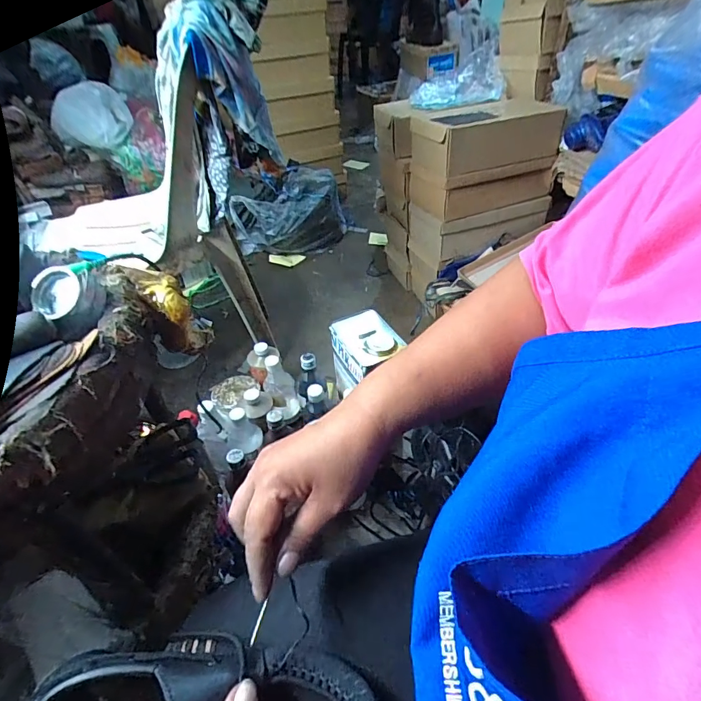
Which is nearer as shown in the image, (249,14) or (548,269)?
(548,269)

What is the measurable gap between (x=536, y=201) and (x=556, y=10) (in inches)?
16.54

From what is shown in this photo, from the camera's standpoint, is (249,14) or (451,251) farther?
(451,251)

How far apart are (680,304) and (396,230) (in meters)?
1.15

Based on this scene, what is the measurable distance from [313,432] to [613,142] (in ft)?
2.43

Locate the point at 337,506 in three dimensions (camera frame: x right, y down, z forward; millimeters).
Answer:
(-8, 101, 273)

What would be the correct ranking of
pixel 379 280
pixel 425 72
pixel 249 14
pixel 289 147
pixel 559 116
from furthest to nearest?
pixel 425 72
pixel 289 147
pixel 379 280
pixel 559 116
pixel 249 14

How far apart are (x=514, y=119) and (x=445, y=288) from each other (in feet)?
1.31

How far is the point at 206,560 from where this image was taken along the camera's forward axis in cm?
49.2

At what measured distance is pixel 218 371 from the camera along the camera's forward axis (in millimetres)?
1106

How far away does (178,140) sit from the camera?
66.9 centimetres

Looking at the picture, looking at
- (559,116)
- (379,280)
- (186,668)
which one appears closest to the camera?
(186,668)

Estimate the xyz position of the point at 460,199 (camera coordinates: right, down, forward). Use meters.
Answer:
(0.257, -0.353, 0.992)

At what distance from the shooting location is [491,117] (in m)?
0.95

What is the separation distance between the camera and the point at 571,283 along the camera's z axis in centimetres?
27.3

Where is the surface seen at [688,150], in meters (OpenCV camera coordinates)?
(0.150, -0.089, 0.188)

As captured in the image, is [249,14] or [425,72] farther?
[425,72]

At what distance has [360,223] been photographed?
1658 mm

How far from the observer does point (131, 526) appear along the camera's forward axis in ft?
1.57

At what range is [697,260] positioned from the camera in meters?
0.17

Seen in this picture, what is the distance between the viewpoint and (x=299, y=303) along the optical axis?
4.154 ft

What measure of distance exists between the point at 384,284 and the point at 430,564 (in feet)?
3.89

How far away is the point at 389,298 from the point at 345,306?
13.7cm
